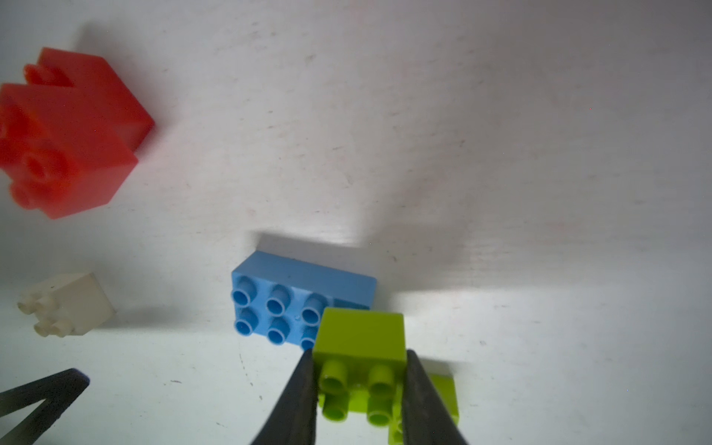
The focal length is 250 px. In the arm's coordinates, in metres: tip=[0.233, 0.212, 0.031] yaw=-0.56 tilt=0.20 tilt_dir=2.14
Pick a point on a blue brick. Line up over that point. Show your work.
Blue brick: pixel (283, 289)
Where the gripper would land: (357, 364)
Offset right in the image ~ -0.033 m
Offset up in the image ~ 0.019 m
Image right, in the arm's axes = (cos(yaw), sin(yaw)) = (cos(-0.56), sin(-0.56)) = (0.847, -0.531)
Image up, in the arm's axes = (-sin(yaw), cos(yaw)) = (0.531, 0.847)
Move = offset right * image right + offset up * image up = -0.033 * (0.847, -0.531) + 0.019 * (0.531, 0.847) = (-0.018, 0.034) m
Target = tip + move = (0.233, 0.212) + (-0.018, 0.034) = (0.215, 0.246) m
Distance to move = sqrt((-0.018)**2 + 0.034**2) = 0.038 m
Already lined up (within 0.02 m)? 0.038 >= 0.02, so no
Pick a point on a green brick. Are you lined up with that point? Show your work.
Green brick: pixel (359, 346)
Where the gripper would land: (357, 364)
Offset right in the image ~ 0.002 m
Offset up in the image ~ 0.017 m
Image right, in the arm's axes = (cos(yaw), sin(yaw)) = (cos(-0.56), sin(-0.56)) = (0.847, -0.531)
Image up, in the arm's axes = (-sin(yaw), cos(yaw)) = (0.531, 0.847)
Move = offset right * image right + offset up * image up = 0.002 * (0.847, -0.531) + 0.017 * (0.531, 0.847) = (0.011, 0.013) m
Target = tip + move = (0.233, 0.212) + (0.011, 0.013) = (0.244, 0.225) m
Distance to move = sqrt(0.011**2 + 0.013**2) = 0.017 m
Lined up (within 0.02 m)? 0.017 < 0.02, so yes
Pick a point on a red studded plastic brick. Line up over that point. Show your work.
Red studded plastic brick: pixel (75, 122)
Where the gripper would land: (357, 364)
Offset right in the image ~ -0.098 m
Offset up in the image ~ 0.080 m
Image right, in the arm's axes = (cos(yaw), sin(yaw)) = (cos(-0.56), sin(-0.56)) = (0.847, -0.531)
Image up, in the arm's axes = (-sin(yaw), cos(yaw)) = (0.531, 0.847)
Move = offset right * image right + offset up * image up = -0.098 * (0.847, -0.531) + 0.080 * (0.531, 0.847) = (-0.041, 0.120) m
Target = tip + move = (0.233, 0.212) + (-0.041, 0.120) = (0.192, 0.332) m
Distance to move = sqrt((-0.041)**2 + 0.120**2) = 0.127 m
Already lined up (within 0.02 m)? 0.127 >= 0.02, so no
